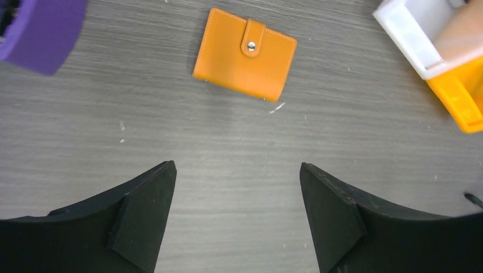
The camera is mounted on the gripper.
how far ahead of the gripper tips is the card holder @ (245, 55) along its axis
16.5 cm.

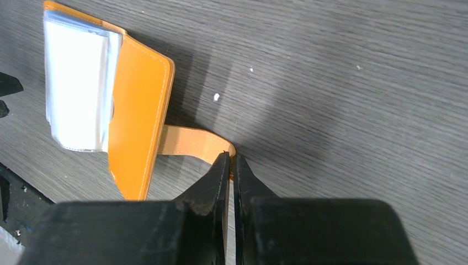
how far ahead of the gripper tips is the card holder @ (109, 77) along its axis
6.0 cm.

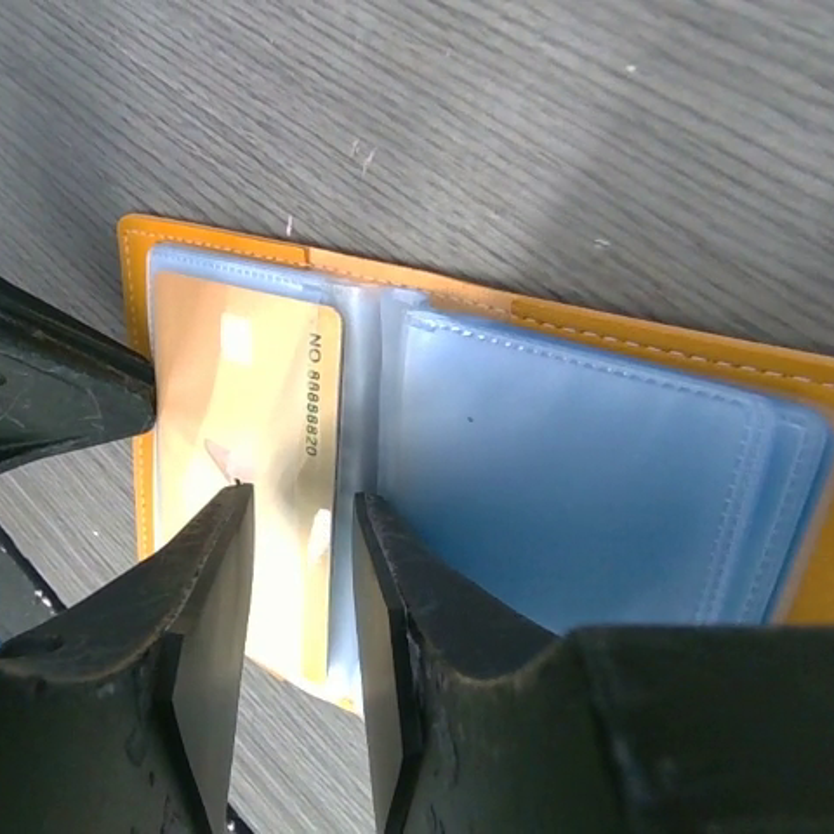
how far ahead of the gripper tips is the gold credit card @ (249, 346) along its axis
3.0 cm.

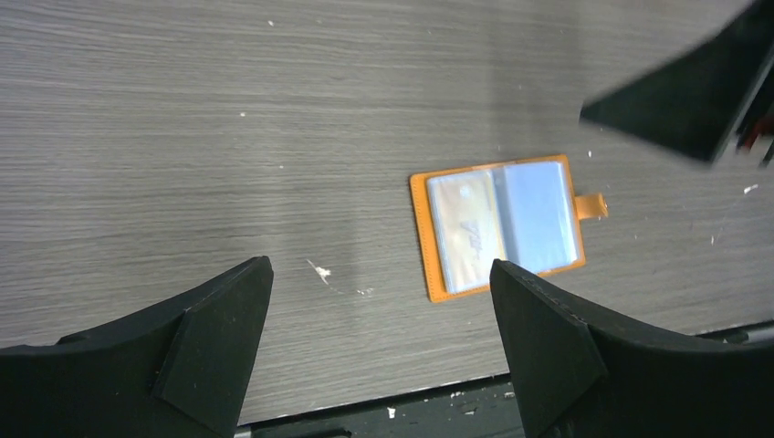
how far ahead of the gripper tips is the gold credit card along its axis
13.5 cm.

